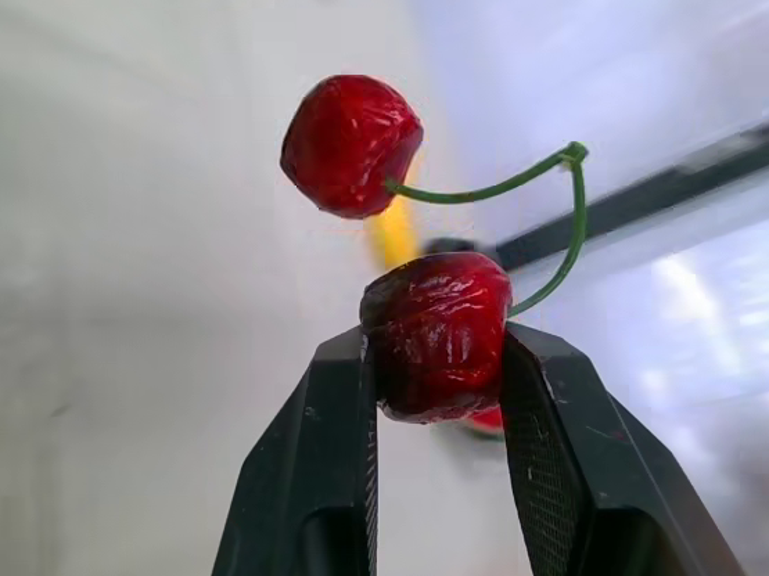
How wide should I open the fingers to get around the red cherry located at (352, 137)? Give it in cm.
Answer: About 2.4 centimeters, judging by the image.
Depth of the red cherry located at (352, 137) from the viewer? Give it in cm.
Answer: Approximately 10.0 centimeters.
